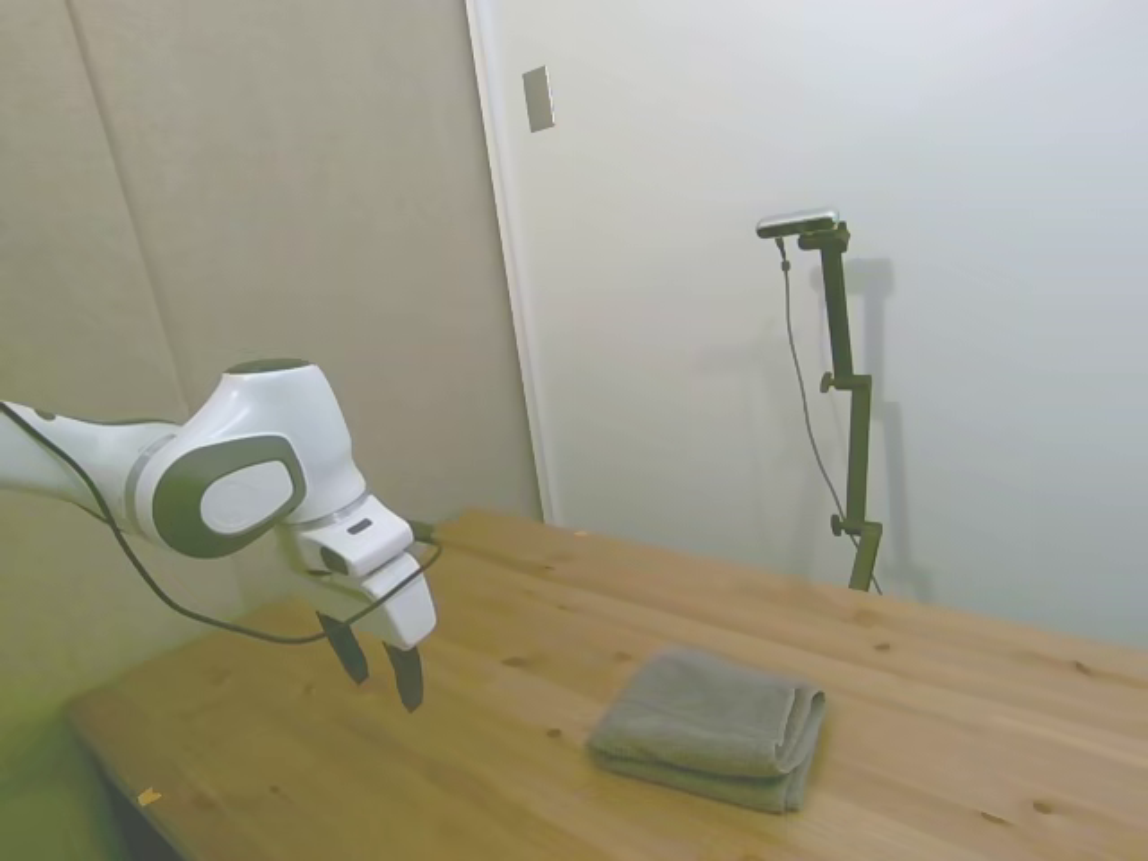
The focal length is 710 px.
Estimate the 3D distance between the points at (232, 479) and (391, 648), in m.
0.221
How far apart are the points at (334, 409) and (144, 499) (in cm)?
15.5
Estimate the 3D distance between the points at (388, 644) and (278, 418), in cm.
23.0
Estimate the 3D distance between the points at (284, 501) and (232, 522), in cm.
4.1
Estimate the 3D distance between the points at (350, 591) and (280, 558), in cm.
11.2
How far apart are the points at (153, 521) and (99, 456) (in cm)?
10.0
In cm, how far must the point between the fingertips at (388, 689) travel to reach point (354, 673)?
4.3
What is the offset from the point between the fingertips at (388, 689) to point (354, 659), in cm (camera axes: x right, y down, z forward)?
-3.9, -2.6, 1.3
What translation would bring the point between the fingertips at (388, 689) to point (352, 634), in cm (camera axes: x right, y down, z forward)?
-3.9, -5.3, 0.9
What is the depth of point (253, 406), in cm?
55.2
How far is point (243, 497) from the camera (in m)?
0.525
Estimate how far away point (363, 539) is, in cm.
59.4
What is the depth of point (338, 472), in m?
0.605
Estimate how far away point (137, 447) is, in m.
0.553
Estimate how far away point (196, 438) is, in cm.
52.5
